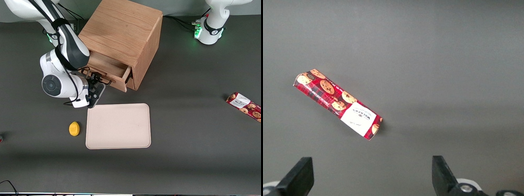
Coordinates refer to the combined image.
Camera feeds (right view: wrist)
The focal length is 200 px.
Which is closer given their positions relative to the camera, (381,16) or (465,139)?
(381,16)

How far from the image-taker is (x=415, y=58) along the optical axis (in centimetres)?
53.8

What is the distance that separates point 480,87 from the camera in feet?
1.838

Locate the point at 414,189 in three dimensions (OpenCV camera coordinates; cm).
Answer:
(6.2, 27.6, 62.2)

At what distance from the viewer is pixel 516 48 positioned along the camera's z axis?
544 millimetres

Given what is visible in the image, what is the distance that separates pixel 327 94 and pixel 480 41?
41.5 centimetres

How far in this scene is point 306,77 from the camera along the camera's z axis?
480 millimetres

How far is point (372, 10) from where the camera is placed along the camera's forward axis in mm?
510

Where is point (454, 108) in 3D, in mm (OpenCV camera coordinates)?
(168, 29, 569)

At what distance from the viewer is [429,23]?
1.713ft

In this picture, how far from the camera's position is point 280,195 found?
0.096 metres

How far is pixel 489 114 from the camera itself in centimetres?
57.6

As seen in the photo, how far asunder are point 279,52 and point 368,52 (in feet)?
0.776

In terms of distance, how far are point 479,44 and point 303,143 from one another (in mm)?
550

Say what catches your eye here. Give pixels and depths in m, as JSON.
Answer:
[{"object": "red cookie packet", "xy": [337, 104], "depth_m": 0.494}, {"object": "counter", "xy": [453, 57], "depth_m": 0.541}]

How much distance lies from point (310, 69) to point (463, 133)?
45.7cm

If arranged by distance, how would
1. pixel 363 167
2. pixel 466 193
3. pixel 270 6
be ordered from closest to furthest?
1. pixel 466 193
2. pixel 270 6
3. pixel 363 167

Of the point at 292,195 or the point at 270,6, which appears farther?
the point at 270,6
